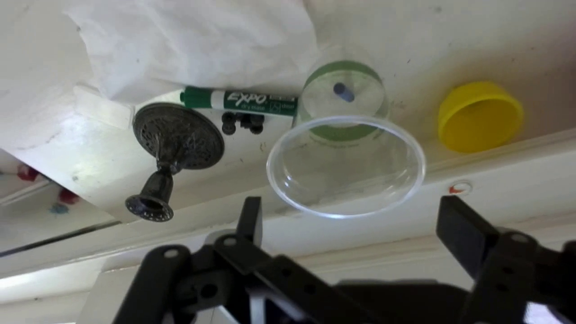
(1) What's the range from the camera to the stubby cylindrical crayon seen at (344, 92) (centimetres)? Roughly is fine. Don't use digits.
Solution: twenty-three centimetres
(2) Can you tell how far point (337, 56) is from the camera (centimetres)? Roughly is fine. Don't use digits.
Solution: twenty-six centimetres
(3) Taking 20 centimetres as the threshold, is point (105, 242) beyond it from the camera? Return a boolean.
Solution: true
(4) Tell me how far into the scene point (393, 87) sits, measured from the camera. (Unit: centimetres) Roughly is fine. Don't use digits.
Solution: twenty-eight centimetres
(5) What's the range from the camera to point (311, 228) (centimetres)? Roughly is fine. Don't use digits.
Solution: thirty-four centimetres
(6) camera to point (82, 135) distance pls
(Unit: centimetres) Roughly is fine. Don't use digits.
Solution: thirty-seven centimetres
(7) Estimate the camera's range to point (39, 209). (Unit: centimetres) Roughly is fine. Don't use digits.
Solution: ninety-seven centimetres
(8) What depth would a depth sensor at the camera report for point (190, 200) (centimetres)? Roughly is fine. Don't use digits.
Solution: forty-five centimetres
